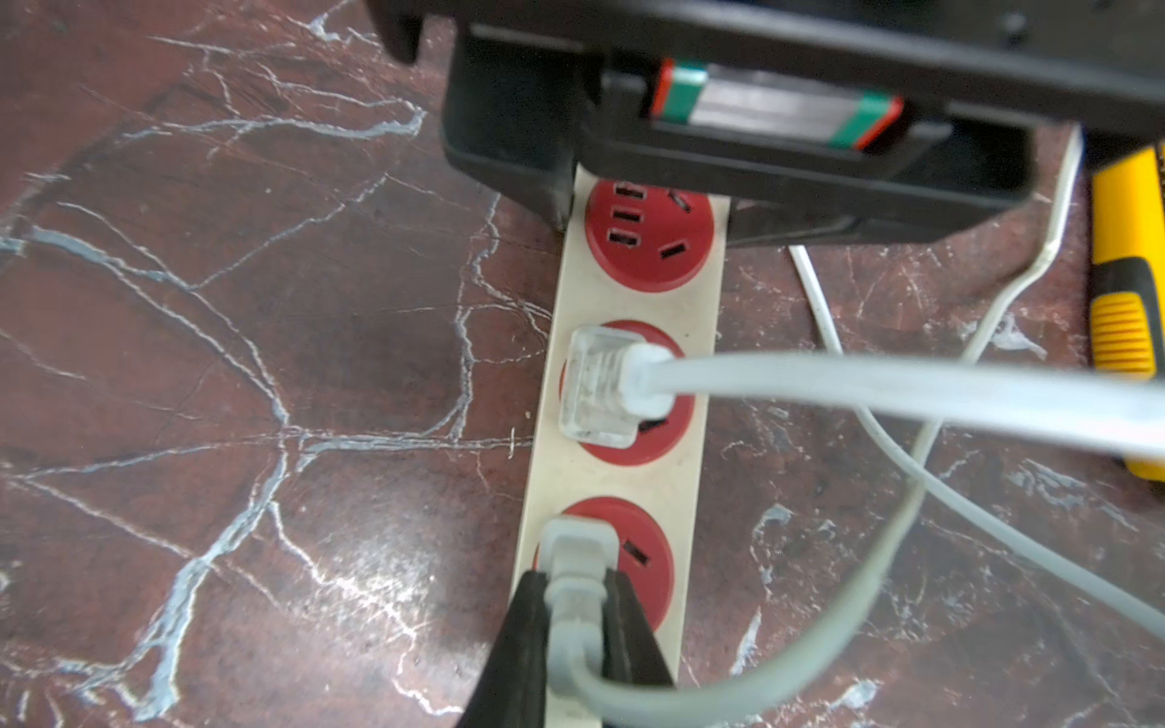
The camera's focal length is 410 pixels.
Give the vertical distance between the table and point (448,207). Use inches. approximately 0.0 inches
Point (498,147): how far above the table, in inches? approximately 3.0 inches
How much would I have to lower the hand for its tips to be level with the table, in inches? approximately 1.6 inches
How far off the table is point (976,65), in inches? approximately 4.2 inches
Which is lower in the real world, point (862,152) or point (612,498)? point (612,498)
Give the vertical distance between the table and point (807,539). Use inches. approximately 0.0 inches
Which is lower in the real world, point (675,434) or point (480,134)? point (675,434)
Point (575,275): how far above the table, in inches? approximately 1.2 inches
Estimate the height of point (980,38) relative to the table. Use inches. approximately 4.3 inches
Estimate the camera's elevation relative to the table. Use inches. approximately 5.5 inches
